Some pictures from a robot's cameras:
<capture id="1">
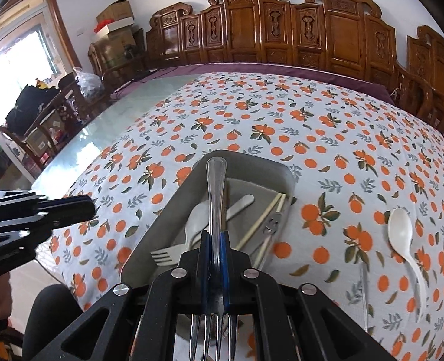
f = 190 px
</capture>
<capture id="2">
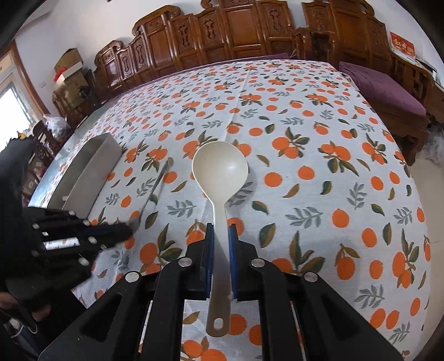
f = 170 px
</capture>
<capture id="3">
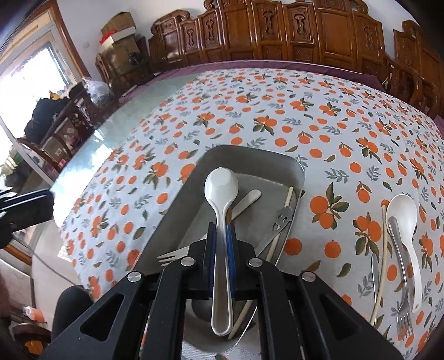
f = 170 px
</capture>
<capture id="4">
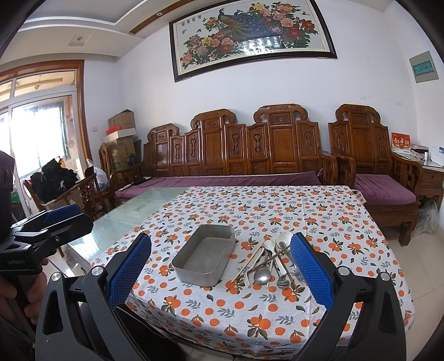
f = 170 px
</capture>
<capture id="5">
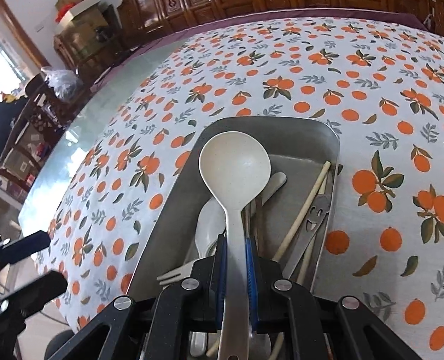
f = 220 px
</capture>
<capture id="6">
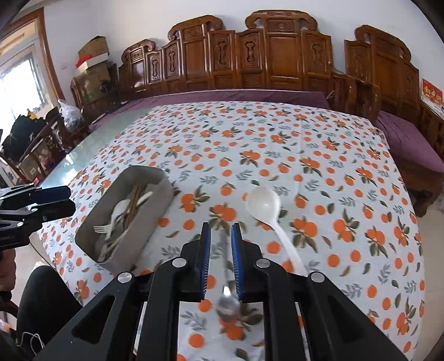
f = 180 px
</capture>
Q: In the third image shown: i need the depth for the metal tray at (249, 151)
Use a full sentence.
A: As far as I can tell, the metal tray at (249, 151) is 20.2 centimeters from the camera.
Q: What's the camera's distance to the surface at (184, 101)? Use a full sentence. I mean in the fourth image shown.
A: The distance from the camera to the surface at (184, 101) is 179.6 centimeters.
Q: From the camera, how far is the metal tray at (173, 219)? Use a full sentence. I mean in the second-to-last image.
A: The camera is separated from the metal tray at (173, 219) by 17.9 centimeters.
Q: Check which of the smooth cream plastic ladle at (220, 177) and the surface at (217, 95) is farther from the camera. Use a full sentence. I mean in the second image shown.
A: Between the smooth cream plastic ladle at (220, 177) and the surface at (217, 95), the more distant from the lens is the surface at (217, 95).
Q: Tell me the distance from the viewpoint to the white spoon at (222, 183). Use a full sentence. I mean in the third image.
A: The white spoon at (222, 183) is at a depth of 15.4 centimeters.
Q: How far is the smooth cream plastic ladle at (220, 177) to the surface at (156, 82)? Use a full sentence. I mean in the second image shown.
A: A string stretched from the smooth cream plastic ladle at (220, 177) to the surface at (156, 82) would measure 76.5 centimeters.
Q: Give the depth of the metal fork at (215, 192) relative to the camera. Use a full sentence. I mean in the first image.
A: The estimated depth of the metal fork at (215, 192) from the camera is 14.8 centimeters.
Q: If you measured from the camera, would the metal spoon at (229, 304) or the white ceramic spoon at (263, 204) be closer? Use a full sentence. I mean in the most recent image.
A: Checking the metal spoon at (229, 304) against the white ceramic spoon at (263, 204), the one with less depth is the metal spoon.
